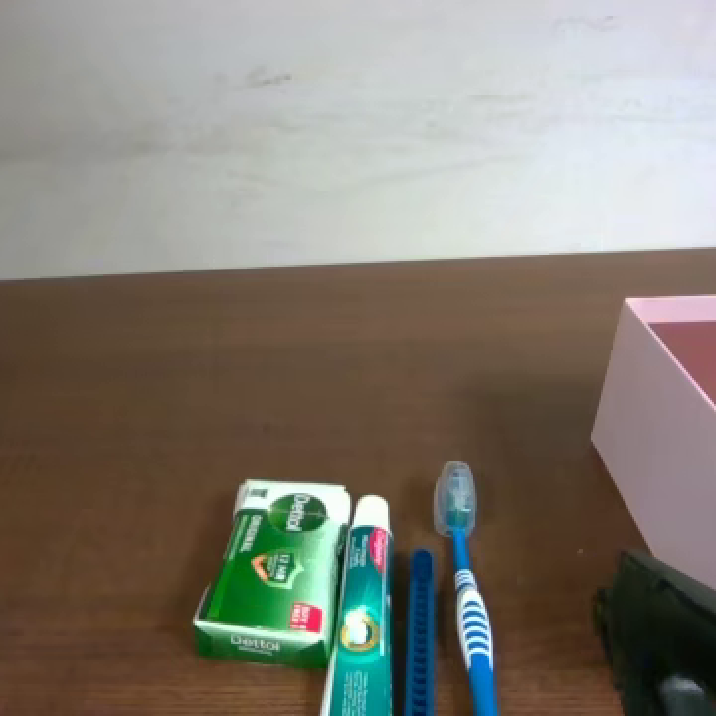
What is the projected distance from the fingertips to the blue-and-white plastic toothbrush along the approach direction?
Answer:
Approx. 19.3 centimeters
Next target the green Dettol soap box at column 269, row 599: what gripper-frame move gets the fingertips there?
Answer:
Left 1.0 centimeters; down 13.4 centimeters; forward 12.5 centimeters
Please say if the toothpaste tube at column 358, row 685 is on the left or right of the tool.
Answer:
Right
